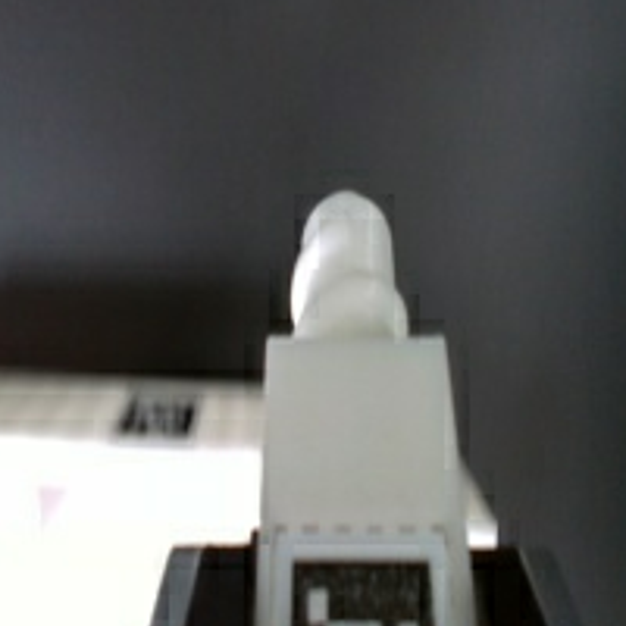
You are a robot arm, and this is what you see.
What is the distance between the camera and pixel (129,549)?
~174 mm
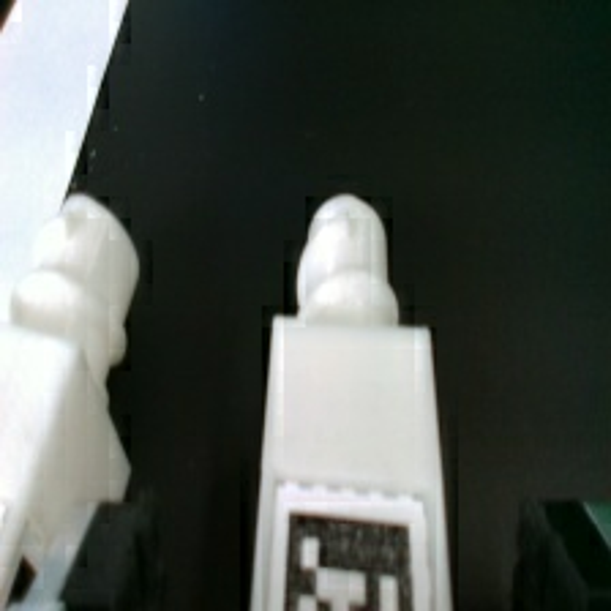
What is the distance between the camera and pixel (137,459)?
~106 mm
